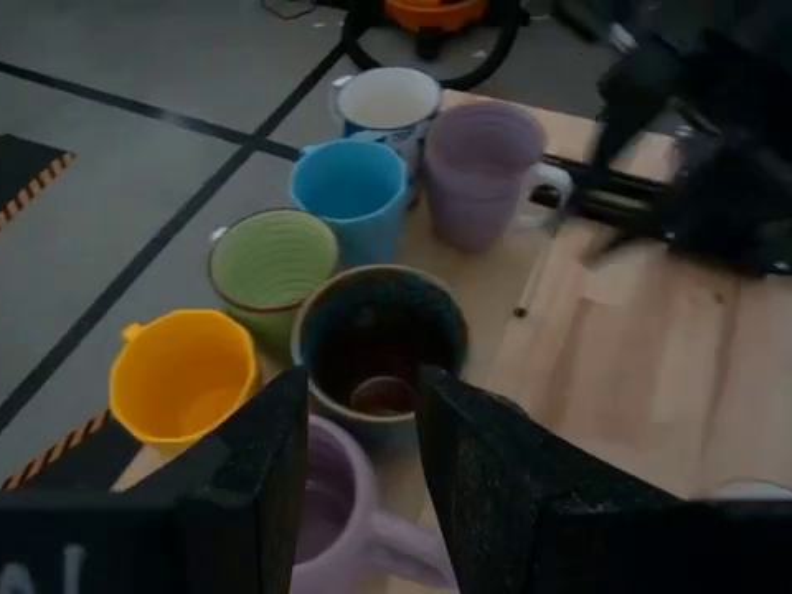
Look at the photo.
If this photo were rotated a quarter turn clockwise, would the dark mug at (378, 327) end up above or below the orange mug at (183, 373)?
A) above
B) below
B) below
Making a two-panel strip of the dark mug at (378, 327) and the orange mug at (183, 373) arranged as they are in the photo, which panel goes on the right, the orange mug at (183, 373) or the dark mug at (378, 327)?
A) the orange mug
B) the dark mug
B) the dark mug
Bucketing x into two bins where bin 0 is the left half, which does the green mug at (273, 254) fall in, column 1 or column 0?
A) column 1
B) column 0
B) column 0
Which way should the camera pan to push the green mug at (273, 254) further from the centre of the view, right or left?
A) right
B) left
A) right
